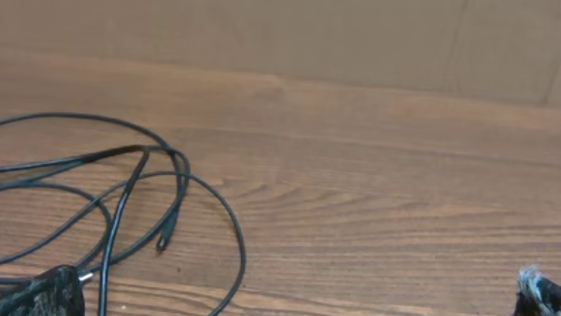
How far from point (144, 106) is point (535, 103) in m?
0.518

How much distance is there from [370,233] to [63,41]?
1.688 feet

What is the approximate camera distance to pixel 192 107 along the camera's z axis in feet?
1.714

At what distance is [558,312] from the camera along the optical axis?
79mm

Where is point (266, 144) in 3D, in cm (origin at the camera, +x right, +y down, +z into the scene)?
(-1.4, -1.5, 46.5)

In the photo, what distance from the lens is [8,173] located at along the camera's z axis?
39.7 centimetres

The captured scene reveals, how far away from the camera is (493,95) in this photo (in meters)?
0.597

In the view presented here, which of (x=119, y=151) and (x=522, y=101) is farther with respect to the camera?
(x=522, y=101)

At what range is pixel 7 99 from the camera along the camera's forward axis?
1.673 ft

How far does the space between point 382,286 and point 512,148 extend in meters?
0.276

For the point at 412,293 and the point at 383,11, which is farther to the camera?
the point at 383,11

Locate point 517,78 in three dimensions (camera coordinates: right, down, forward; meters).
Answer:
(0.324, -0.108, 0.581)

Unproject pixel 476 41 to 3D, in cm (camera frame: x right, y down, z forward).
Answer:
(25.8, -15.3, 56.2)

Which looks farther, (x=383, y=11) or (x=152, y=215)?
(x=383, y=11)

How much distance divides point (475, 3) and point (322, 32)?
0.647 feet

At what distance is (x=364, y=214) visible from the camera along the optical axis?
0.379 metres

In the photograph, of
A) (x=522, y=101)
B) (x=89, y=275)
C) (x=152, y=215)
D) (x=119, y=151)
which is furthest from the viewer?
(x=522, y=101)

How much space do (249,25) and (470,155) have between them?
12.70 inches

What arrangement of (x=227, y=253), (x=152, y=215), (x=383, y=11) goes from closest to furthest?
(x=227, y=253), (x=152, y=215), (x=383, y=11)

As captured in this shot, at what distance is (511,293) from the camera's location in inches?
12.34

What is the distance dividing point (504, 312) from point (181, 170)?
28.7cm

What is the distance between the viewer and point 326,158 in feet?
1.472

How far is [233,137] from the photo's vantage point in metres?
0.471
